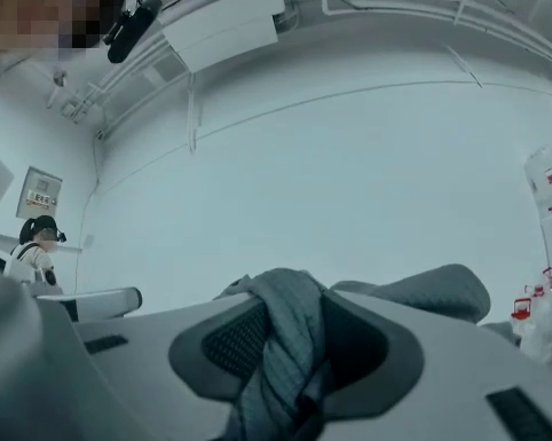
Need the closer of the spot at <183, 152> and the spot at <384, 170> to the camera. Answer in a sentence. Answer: Between the spot at <183, 152> and the spot at <384, 170>, the one closer to the camera is the spot at <384, 170>.
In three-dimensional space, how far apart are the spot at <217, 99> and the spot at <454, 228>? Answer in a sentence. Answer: The distance of the spot at <217, 99> from the spot at <454, 228> is about 2.075m.
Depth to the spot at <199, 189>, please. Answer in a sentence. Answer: Judging by eye, the spot at <199, 189> is 1.165m from the camera.
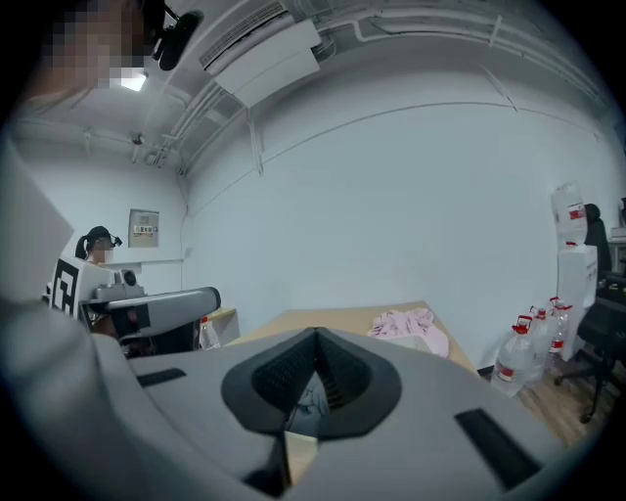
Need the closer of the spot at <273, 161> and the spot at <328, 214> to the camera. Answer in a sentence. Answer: Between the spot at <273, 161> and the spot at <328, 214>, the one closer to the camera is the spot at <328, 214>.
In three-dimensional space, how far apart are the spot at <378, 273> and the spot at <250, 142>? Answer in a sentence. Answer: The distance of the spot at <378, 273> from the spot at <250, 142> is about 1.877m.
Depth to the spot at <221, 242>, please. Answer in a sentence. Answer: Judging by eye, the spot at <221, 242> is 1.591m from the camera.
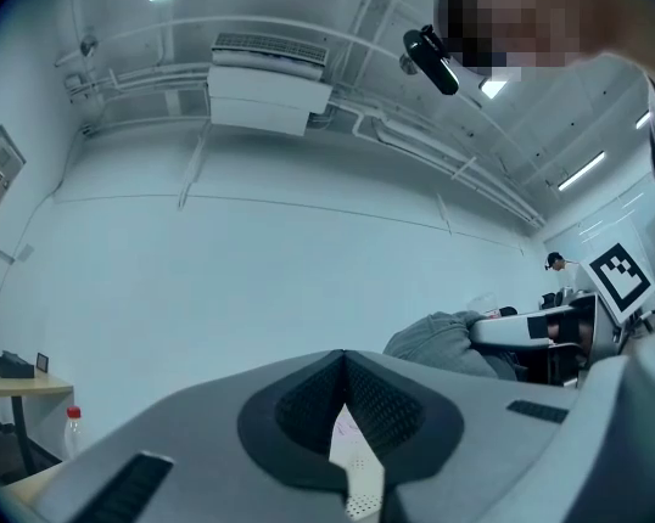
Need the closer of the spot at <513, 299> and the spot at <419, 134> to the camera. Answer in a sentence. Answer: Between the spot at <513, 299> and the spot at <419, 134>, the one closer to the camera is the spot at <419, 134>.
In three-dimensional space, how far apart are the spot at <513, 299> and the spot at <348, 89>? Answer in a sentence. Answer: The distance of the spot at <513, 299> from the spot at <348, 89> is about 3.435m.
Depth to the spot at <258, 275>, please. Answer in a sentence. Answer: Judging by eye, the spot at <258, 275> is 1.138m from the camera.
